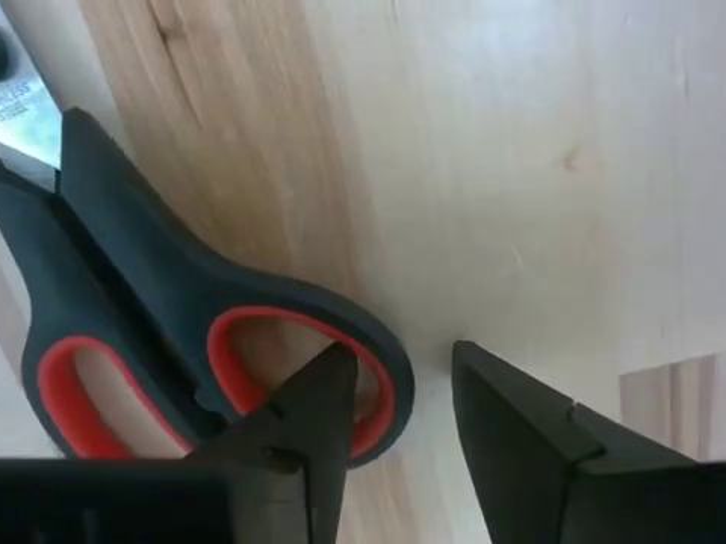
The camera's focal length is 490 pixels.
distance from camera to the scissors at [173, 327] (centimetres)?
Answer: 9.5 centimetres
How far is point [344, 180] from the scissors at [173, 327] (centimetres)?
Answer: 4.4 centimetres
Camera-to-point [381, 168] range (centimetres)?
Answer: 9.7 centimetres
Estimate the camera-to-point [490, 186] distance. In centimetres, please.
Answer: 9.9 centimetres
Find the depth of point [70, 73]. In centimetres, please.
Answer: 9.0 centimetres
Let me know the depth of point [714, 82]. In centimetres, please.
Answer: 9.4 centimetres
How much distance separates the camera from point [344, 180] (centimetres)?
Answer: 9.8 centimetres
